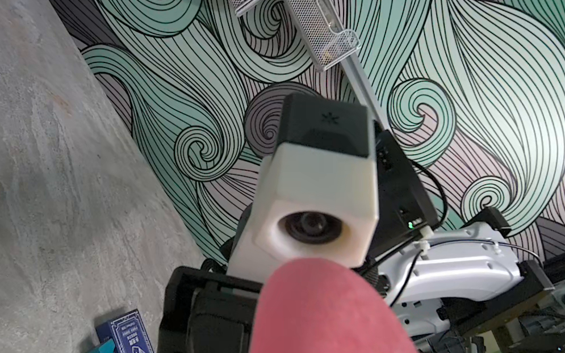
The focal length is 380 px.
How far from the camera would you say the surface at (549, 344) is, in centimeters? The surface at (549, 344) sits about 67.2 centimeters away.
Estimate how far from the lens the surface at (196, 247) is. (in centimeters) 73.9 centimeters or so.
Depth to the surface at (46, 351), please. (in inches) It's about 13.1 inches away.
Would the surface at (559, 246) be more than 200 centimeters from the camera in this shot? No
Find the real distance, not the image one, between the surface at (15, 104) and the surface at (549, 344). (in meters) About 0.874 meters, straight-line.
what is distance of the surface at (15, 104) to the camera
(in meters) Estimated at 0.448 meters.
